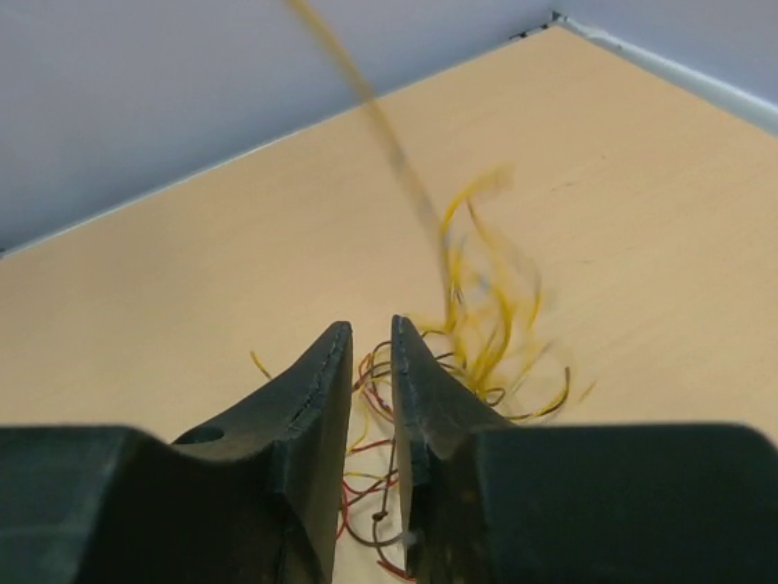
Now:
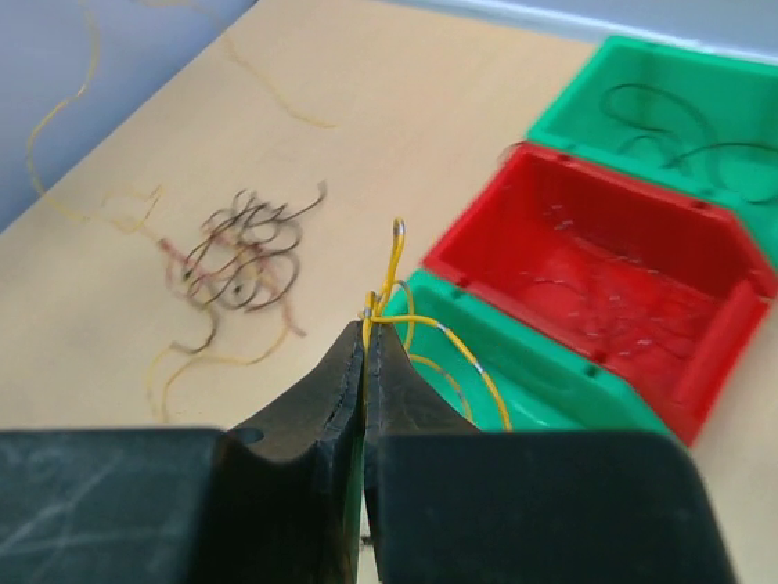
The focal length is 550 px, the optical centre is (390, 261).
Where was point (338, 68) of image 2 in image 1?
[622, 179]
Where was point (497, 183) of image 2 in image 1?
out of view
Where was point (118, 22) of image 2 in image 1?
[341, 10]
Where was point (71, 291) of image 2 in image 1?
[141, 355]
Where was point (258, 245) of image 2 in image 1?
hidden
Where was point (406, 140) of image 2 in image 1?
[734, 360]
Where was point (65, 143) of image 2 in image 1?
[219, 132]
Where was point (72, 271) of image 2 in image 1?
[155, 324]
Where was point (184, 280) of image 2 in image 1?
hidden
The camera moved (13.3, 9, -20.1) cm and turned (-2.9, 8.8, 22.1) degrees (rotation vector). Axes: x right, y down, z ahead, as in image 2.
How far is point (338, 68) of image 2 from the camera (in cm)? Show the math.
Match in image 1: (622, 179)
Lens distortion: small
Corrected for the turn = (622, 179) rotated by (2.9, -8.8, -22.1) degrees = (481, 92)
Shift in x = 481 - 338 = 143 px
Pixels from centre = 481 - 390 = 91 px
Depth = (focal length × move right - pixels from centre × move ahead) / shift = (550 × 13.3 - 91 × (-20.1)) / 143 = (7315 - (-1829.1)) / 143 = 9144.1 / 143 = 63.9 cm
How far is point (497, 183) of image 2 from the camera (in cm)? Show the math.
Match in image 1: out of view, so can't triangulate
Depth by eye ≈ 36.6 cm
